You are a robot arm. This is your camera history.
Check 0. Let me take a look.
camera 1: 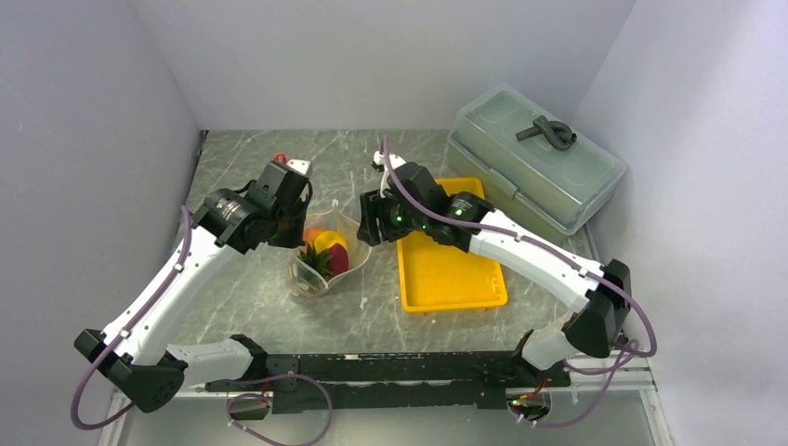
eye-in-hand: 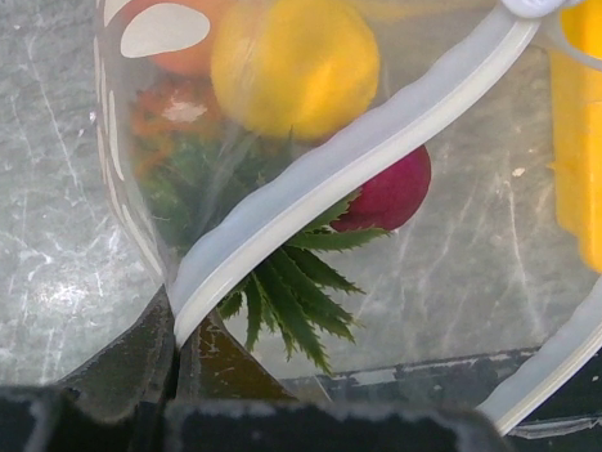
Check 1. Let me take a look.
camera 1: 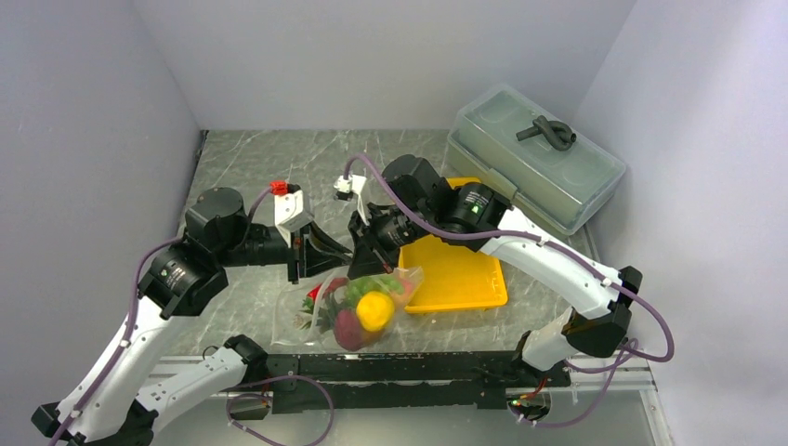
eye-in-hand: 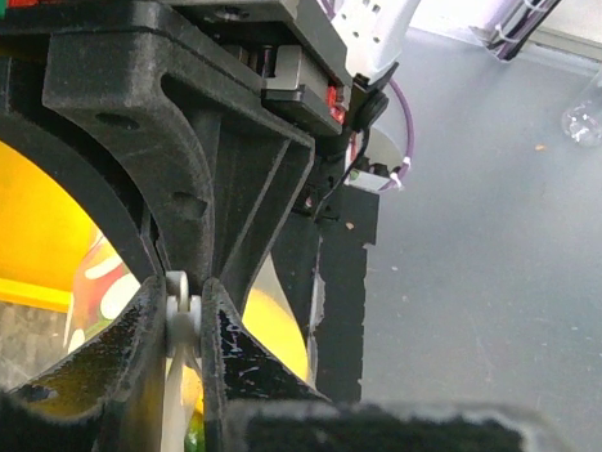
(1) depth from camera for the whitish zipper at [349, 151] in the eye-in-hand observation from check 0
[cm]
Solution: It's about 10 cm away.
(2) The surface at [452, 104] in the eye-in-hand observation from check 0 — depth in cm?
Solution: 11 cm, roughly.
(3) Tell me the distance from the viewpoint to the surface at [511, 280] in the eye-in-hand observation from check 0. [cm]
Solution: Estimated at 42 cm.
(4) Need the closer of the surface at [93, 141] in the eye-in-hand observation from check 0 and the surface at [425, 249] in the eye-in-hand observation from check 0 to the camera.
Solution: The surface at [93, 141] in the eye-in-hand observation from check 0, it seems.
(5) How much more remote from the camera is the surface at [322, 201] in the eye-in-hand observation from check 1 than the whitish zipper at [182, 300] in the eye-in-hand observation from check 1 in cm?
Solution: 48 cm, approximately.
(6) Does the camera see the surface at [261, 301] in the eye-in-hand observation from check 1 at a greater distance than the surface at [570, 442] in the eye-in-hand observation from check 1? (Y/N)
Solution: N
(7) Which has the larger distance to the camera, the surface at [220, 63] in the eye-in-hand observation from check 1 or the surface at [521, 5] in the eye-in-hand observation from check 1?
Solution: the surface at [521, 5] in the eye-in-hand observation from check 1
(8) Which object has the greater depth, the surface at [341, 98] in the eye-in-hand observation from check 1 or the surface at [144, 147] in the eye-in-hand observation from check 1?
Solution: The surface at [341, 98] in the eye-in-hand observation from check 1 is further.
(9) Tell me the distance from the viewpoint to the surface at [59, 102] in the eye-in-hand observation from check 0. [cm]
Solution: Estimated at 34 cm.
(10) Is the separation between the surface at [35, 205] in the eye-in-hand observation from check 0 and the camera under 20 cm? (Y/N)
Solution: N
